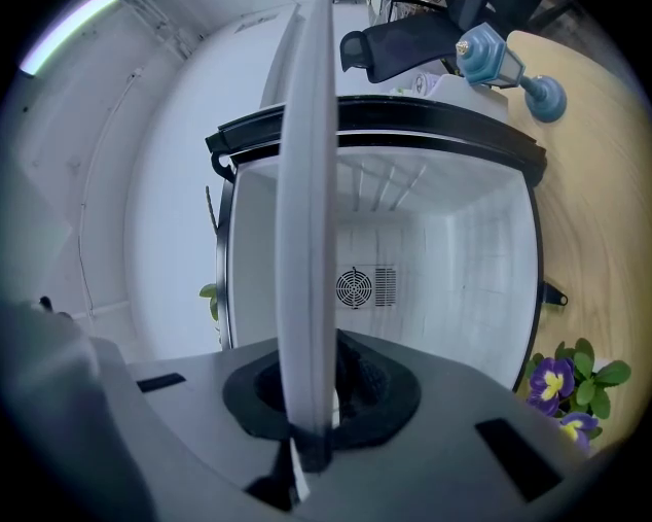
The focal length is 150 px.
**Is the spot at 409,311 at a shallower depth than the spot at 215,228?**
no

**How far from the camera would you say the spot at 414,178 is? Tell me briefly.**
About 0.183 m.

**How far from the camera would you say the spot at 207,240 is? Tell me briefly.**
Looks like 0.628 m.

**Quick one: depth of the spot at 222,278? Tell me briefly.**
0.167 m, roughly.

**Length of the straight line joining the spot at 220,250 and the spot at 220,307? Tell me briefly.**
roughly 0.069 m

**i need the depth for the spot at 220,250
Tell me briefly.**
It's about 0.169 m away.

